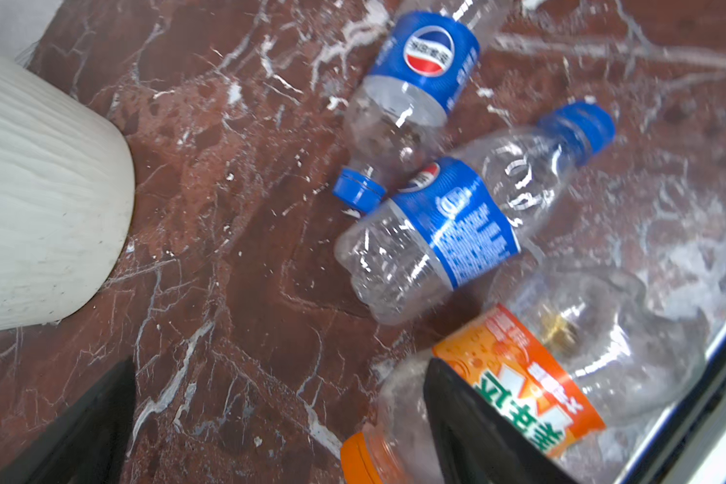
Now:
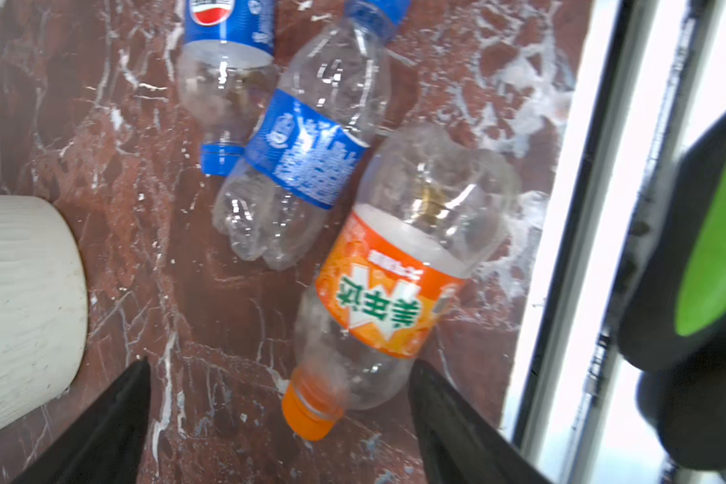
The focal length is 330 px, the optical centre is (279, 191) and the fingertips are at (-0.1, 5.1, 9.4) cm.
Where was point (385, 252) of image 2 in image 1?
[549, 371]
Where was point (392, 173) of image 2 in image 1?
[577, 301]
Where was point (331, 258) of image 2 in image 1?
[467, 345]
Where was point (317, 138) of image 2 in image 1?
[486, 225]
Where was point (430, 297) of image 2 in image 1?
[574, 434]
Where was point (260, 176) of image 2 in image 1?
[409, 231]
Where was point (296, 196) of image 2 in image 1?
[439, 267]
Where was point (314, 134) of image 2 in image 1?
[484, 220]
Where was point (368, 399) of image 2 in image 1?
out of view
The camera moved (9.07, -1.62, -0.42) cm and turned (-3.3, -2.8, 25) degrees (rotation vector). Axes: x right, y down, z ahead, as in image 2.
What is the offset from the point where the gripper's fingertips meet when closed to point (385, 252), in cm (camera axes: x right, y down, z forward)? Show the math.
Match in image 1: (549, 371)
Lens distortion: small
With the camera's turn undone = (549, 371) rotated by (3.3, 2.8, -25) degrees = (620, 219)
Shift in x = 620 − 385 = 235 px
Pixels from centre = 620 − 279 = 341 px
Depth = (focal length × move right − pixels from centre × move ahead) / shift = (330 × 9.07 − 341 × (-0.42)) / 235 = (2993.1 − (-143.22)) / 235 = 3136.32 / 235 = 13.3 cm
Right of the camera ≈ 4.3 cm
Down from the camera ≈ 2.3 cm
From the fingertips = (right, down, depth) − fingertips = (4.3, 2.3, 13.3) − (-0.1, 5.1, 9.4) = (4.4, -2.8, 3.9) cm
Is that point where the fingertips would close? no
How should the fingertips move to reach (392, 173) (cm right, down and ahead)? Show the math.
Match in image 1: (577, 301)
Lens distortion: small
With the camera's turn undone = (577, 301) rotated by (3.3, 2.8, -25) degrees = (621, 141)
Shift in x = 621 − 392 = 229 px
Pixels from centre = 621 − 279 = 342 px
Depth = (focal length × move right − pixels from centre × move ahead) / shift = (330 × 9.07 − 342 × (-0.42)) / 229 = (2993.1 − (-143.64)) / 229 = 3136.74 / 229 = 13.7 cm
Right of the camera = (x − centre x) × depth / focal length = (392 − 279) × 13.7 / 330 = 4.7 cm
Down from the camera = (y − centre y) × depth / focal length = (173 − 191) × 13.7 / 330 = -0.7 cm
From the fingertips = (right, down, depth) − fingertips = (4.7, -0.7, 13.7) − (-0.1, 5.1, 9.4) = (4.8, -5.8, 4.3) cm
Is that point where the fingertips would close? no
